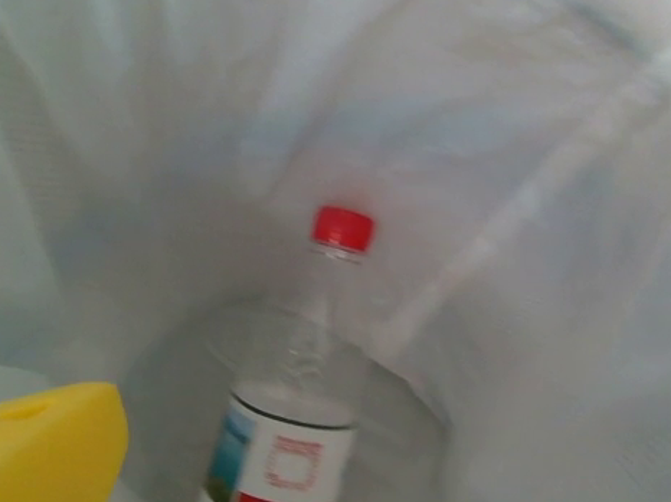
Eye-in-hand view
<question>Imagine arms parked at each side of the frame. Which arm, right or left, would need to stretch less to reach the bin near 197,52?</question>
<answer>left</answer>
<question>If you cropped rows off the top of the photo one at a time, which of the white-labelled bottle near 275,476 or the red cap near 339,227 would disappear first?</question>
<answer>the red cap</answer>
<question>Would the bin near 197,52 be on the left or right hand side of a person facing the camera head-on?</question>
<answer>right</answer>
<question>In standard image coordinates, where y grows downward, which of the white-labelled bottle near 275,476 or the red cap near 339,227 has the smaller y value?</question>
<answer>the red cap</answer>
